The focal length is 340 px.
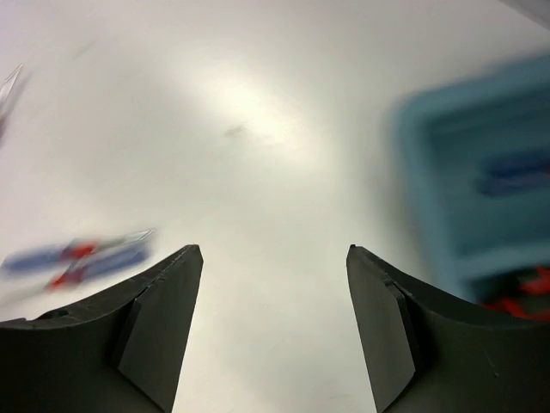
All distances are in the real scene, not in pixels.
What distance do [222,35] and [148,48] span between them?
0.254 ft

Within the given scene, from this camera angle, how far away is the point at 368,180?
0.321 m

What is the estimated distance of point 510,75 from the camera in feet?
0.752

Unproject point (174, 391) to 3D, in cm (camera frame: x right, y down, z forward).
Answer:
(-3.3, 6.3, 11.4)

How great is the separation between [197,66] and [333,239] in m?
0.218

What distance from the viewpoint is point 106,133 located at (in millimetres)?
344

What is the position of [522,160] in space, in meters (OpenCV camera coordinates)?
(0.220, -0.039, 0.295)

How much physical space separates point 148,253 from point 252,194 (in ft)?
0.393

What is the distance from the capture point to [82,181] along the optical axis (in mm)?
345

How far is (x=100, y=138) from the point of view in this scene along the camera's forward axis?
0.345m

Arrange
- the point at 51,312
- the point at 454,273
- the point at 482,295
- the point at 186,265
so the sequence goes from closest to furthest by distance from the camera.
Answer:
the point at 51,312
the point at 186,265
the point at 454,273
the point at 482,295

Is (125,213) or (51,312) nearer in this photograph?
(51,312)

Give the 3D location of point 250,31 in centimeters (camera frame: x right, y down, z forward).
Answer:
(-2.1, -17.3, 33.6)

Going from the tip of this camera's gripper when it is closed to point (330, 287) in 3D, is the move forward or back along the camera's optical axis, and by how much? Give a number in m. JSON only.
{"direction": "forward", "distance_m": 0.172}

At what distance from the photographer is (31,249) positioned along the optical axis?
1.141ft

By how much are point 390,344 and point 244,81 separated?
296mm

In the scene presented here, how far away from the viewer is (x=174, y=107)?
33.9 cm

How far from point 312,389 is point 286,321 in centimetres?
6.8

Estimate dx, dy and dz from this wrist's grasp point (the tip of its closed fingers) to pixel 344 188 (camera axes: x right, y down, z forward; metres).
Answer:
(0.069, -0.037, 0.174)

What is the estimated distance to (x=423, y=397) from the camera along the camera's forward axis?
0.242 ft

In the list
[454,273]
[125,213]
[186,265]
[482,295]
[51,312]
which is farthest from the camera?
[125,213]

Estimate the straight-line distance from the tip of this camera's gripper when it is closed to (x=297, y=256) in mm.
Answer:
179

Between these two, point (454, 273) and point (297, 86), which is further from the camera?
point (297, 86)

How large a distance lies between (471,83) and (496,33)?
0.446 feet

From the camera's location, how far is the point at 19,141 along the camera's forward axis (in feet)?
1.156

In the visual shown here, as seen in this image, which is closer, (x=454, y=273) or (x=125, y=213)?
(x=454, y=273)

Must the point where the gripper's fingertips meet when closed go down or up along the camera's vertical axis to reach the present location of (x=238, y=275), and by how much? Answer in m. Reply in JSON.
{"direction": "down", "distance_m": 0.048}
